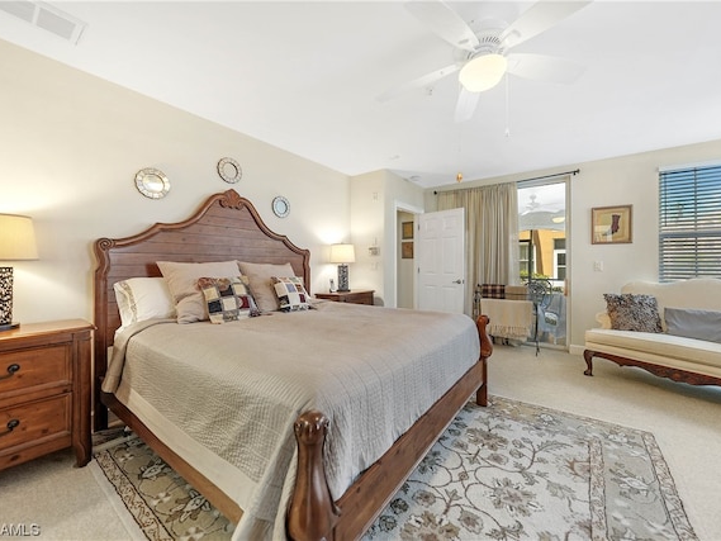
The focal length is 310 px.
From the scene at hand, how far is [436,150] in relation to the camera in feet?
12.0

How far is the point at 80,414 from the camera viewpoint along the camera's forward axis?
1.78 meters

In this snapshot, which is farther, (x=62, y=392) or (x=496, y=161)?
(x=496, y=161)

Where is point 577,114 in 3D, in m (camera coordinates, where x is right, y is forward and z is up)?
(1.96, 2.80, 1.41)

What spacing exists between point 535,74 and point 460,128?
4.22 feet

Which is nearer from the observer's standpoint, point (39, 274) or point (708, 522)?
point (708, 522)

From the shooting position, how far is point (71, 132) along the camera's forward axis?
7.14 feet

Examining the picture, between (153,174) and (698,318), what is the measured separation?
514 cm

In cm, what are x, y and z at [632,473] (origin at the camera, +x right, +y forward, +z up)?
(153, 174, -114)

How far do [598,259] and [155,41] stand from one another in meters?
4.93

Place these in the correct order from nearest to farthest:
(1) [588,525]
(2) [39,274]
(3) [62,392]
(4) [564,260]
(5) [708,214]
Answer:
(1) [588,525] → (3) [62,392] → (2) [39,274] → (5) [708,214] → (4) [564,260]

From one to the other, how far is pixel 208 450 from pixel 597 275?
4582 millimetres

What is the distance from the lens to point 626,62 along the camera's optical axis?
2.09 m

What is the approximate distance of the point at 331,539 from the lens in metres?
1.03

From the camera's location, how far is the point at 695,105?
2.63 m

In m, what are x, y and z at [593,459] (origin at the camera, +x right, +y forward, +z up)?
(1.40, 1.86, -1.13)

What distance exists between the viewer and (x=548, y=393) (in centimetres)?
281

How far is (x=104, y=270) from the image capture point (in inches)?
88.3

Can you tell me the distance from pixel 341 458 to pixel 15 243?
6.88 ft

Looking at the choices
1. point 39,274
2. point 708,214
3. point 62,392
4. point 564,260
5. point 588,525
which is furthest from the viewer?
point 564,260

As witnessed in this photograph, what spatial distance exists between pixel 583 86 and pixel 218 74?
2.74m

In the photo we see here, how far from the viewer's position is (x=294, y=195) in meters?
3.80

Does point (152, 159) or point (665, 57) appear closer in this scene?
point (665, 57)
